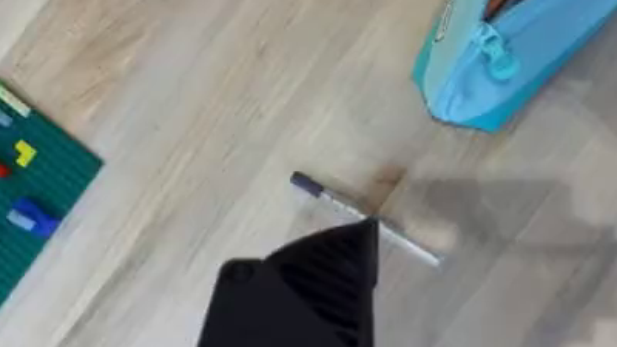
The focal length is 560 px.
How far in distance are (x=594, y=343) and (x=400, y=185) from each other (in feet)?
0.578

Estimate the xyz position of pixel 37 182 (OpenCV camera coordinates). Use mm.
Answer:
(-209, 8, 470)

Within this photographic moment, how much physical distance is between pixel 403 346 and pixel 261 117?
0.660 feet

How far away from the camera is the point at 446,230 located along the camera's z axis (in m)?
0.399

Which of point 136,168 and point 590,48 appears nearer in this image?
point 590,48

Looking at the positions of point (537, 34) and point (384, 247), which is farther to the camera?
point (384, 247)

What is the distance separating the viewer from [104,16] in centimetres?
48.1

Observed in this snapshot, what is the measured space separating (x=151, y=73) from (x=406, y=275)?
253 millimetres

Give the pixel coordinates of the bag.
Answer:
(537, 26)

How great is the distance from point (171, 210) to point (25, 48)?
0.604 feet

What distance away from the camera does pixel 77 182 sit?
46.4 centimetres

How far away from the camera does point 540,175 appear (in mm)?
389

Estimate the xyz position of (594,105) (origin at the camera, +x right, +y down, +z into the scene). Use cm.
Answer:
(20.6, -4.9, 38.7)

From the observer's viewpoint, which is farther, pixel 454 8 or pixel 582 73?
pixel 582 73

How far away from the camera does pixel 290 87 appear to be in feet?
1.436

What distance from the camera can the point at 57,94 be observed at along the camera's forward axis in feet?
1.576

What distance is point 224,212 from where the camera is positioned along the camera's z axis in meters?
0.437

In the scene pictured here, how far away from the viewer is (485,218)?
1.292 feet
